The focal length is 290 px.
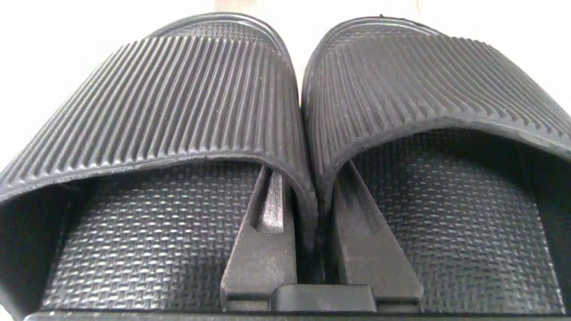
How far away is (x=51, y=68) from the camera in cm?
33.3

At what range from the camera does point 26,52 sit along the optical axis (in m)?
0.314

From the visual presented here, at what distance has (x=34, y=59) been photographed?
322 mm

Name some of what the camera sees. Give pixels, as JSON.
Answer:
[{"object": "black slippers", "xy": [294, 125]}]

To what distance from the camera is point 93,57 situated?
310mm

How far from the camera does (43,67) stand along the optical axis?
1.091 feet
